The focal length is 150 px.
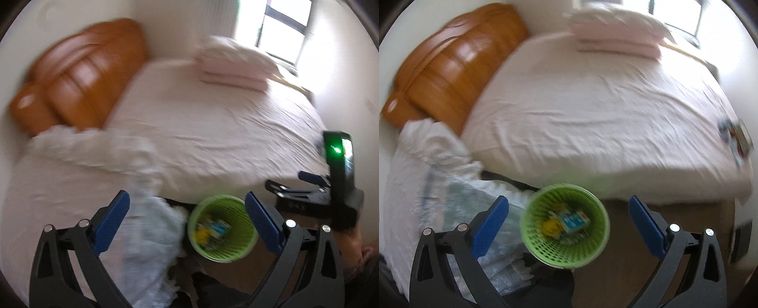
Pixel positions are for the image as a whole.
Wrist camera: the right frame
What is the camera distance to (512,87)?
73.9 centimetres

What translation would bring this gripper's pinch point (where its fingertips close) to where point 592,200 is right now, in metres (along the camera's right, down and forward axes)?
(0.074, 0.105, 0.317)

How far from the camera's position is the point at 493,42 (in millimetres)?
728

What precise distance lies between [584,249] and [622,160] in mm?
347

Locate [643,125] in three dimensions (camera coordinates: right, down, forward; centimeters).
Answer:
(30.9, -12.5, 53.8)

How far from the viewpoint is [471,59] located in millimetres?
602

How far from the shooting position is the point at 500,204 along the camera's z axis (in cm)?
10.0

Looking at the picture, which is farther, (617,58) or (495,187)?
(617,58)

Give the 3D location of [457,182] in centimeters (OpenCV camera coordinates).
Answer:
(-26.4, 6.3, 27.4)

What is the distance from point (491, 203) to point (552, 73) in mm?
735

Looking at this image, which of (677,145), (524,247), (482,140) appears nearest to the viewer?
(677,145)

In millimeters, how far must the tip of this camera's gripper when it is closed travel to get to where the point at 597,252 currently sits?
336

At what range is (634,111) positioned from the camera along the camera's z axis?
575 millimetres

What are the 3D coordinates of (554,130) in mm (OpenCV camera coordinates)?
(-56, -102, 572)

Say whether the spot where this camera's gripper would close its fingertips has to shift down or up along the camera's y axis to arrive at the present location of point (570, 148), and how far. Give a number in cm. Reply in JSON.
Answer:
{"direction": "up", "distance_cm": 6.2}

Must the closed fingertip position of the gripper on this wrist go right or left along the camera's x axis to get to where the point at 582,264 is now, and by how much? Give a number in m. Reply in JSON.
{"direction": "right", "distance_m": 0.041}

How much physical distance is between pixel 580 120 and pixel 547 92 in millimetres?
253

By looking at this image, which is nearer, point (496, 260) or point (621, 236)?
point (496, 260)

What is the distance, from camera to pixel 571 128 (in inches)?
22.24

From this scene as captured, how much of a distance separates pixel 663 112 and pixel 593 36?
2.150 feet

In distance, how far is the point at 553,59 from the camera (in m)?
0.826

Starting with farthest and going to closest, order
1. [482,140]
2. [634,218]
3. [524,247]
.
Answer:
1. [482,140]
2. [524,247]
3. [634,218]

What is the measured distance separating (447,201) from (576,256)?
0.417 meters

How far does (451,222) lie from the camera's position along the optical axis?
246mm

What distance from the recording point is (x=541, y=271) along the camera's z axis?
0.658 m

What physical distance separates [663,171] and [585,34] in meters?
0.910

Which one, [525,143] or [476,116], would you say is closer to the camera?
[525,143]
